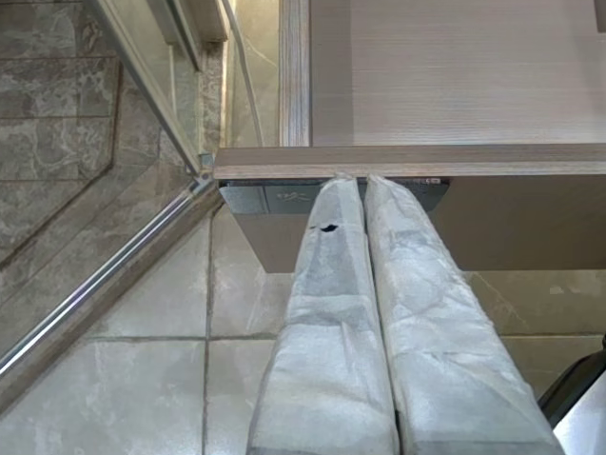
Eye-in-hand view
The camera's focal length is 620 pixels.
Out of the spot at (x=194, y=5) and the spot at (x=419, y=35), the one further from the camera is the spot at (x=194, y=5).
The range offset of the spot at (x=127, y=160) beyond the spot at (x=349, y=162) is 45.2 cm.
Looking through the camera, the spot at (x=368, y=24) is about 48.6 cm away.
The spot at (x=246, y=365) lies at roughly 66.2 cm from the camera.
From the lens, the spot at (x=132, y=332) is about 66.8 cm away.
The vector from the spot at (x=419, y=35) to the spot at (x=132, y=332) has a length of 42.6 cm.
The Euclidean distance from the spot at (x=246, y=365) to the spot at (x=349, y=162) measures 45.0 cm.
